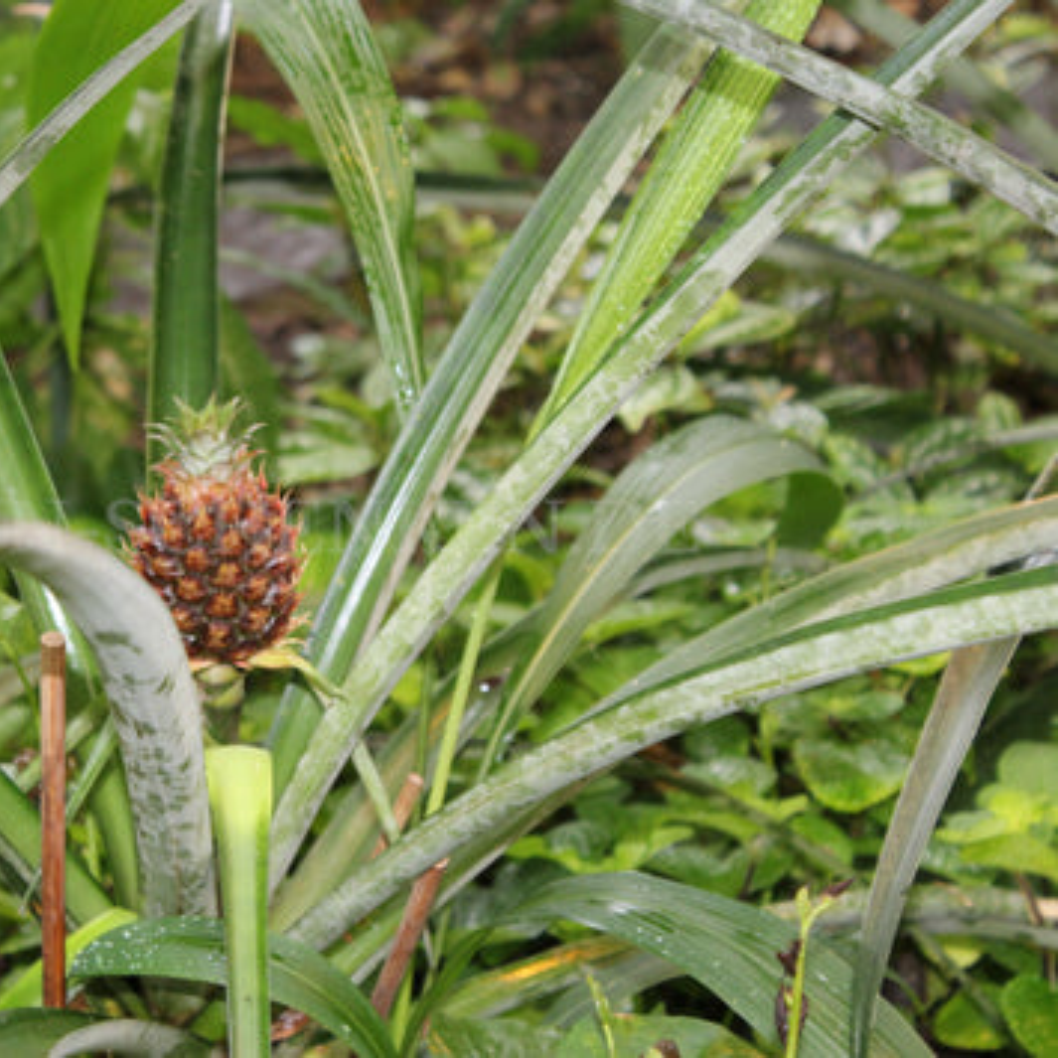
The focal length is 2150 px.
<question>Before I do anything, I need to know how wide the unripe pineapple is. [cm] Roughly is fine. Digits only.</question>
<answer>8</answer>
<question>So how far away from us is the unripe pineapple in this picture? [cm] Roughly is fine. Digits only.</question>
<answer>100</answer>
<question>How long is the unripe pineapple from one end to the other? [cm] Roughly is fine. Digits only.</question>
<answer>12</answer>
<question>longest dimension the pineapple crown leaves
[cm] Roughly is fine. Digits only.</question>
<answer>5</answer>
